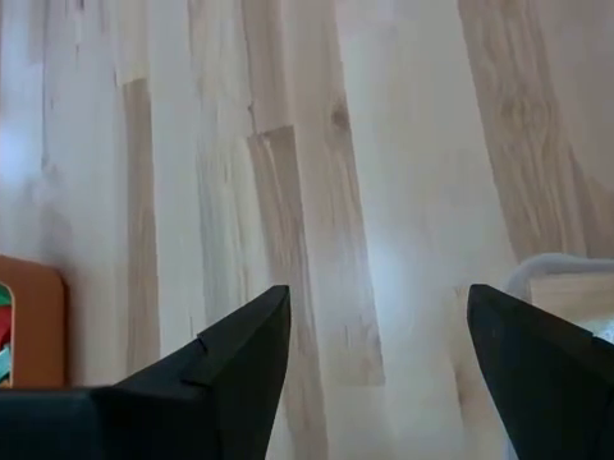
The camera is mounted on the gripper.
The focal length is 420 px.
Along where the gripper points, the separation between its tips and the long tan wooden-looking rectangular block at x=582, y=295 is 79 mm.
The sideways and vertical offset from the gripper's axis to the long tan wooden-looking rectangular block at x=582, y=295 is 105 mm right and 40 mm down.
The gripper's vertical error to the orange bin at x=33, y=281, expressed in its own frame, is 94 mm down.
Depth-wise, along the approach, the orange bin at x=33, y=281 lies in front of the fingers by 200 mm.
